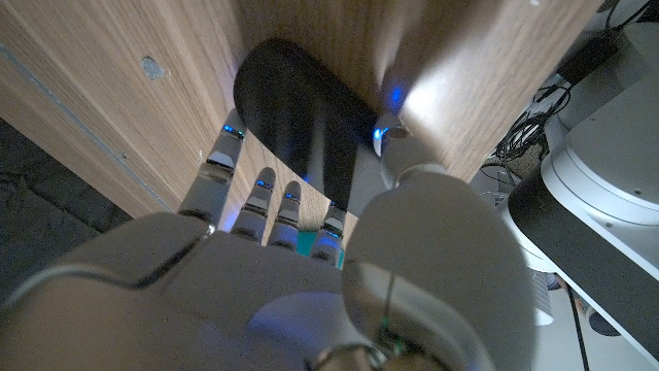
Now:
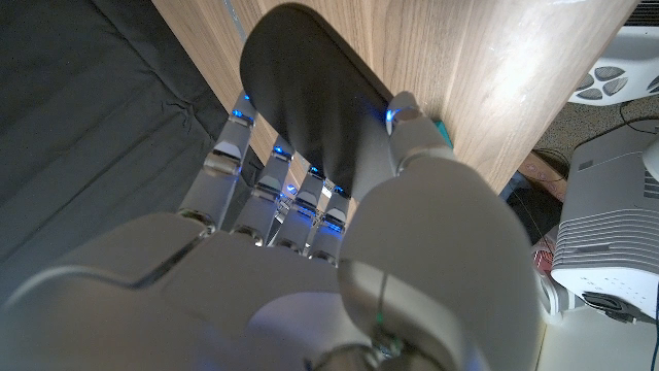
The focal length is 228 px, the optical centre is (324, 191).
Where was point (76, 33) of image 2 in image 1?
out of view
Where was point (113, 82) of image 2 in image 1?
out of view
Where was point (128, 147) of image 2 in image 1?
out of view
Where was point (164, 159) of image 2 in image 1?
out of view
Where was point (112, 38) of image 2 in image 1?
out of view
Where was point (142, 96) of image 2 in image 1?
out of view
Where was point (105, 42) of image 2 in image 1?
out of view
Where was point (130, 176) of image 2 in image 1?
out of view
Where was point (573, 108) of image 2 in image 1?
hidden
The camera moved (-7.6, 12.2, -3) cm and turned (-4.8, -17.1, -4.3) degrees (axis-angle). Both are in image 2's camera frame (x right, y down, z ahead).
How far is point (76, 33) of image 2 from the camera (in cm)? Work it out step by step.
In image 1: out of view, so can't triangulate
Depth by eye ≈ 48.5 cm
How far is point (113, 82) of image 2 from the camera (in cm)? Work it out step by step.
In image 1: out of view, so can't triangulate
Depth by eye ≈ 55.9 cm
